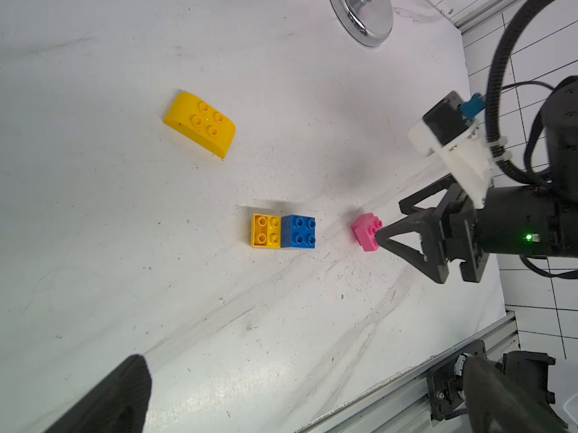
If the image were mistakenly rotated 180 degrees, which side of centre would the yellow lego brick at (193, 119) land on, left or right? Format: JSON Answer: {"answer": "right"}
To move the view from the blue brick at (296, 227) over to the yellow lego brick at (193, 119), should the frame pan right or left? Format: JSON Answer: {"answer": "left"}
